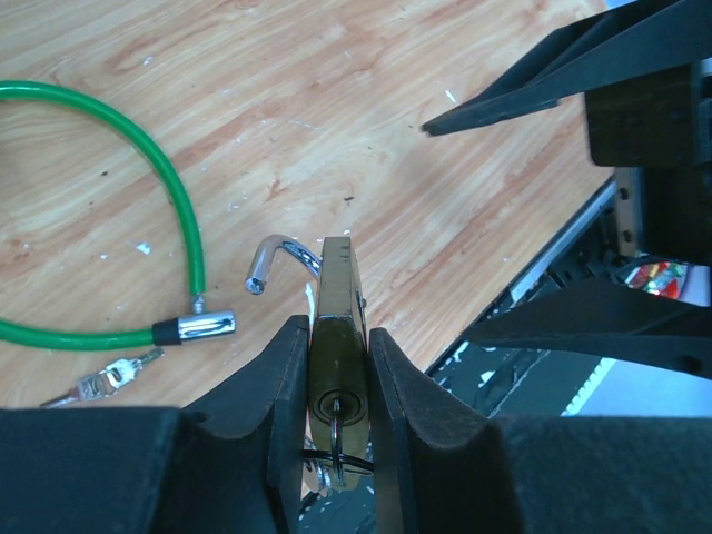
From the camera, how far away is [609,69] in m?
0.152

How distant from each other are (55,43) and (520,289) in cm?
45.5

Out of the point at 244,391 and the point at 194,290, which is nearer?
the point at 244,391

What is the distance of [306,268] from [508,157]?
25.2cm

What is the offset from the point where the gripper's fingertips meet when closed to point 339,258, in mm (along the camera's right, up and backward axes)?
(0, 23, -1)

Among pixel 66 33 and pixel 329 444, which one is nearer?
pixel 329 444

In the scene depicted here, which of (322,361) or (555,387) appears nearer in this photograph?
(322,361)

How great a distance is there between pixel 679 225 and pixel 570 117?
0.389 meters

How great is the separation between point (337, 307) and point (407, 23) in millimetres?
454

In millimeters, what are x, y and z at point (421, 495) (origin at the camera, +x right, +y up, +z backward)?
(8, -29, -61)

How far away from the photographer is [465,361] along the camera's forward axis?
1.429 ft

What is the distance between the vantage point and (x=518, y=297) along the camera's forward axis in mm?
472

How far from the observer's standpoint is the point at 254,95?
0.418 m

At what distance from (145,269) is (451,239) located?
0.883 feet

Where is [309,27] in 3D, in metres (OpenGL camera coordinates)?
(-0.044, 0.226, -0.452)

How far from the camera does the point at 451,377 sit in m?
0.427

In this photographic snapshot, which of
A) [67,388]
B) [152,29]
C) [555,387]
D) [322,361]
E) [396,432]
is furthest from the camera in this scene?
[555,387]

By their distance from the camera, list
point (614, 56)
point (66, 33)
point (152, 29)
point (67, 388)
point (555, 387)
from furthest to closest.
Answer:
point (555, 387), point (152, 29), point (66, 33), point (67, 388), point (614, 56)

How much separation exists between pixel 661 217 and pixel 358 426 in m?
0.166

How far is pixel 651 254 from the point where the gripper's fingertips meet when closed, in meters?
0.154

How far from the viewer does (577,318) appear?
0.647ft

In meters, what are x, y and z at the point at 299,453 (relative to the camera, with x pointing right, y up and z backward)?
(-0.015, -0.048, -0.123)

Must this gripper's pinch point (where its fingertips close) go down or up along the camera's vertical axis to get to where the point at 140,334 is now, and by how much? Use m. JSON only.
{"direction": "down", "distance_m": 0.028}

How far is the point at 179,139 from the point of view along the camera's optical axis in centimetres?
38.7

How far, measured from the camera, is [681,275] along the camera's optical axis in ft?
1.776

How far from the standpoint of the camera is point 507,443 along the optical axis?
39mm

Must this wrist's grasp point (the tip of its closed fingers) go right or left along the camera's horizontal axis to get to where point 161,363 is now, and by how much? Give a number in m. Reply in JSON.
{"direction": "left", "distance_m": 0.138}
